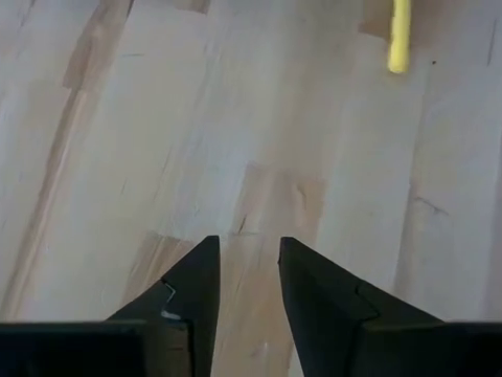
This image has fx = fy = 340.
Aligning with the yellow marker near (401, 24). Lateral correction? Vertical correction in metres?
0.103 to the right, 0.082 up

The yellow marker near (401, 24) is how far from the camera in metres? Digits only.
0.209

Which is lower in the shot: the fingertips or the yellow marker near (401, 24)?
the fingertips

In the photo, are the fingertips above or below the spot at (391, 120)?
below

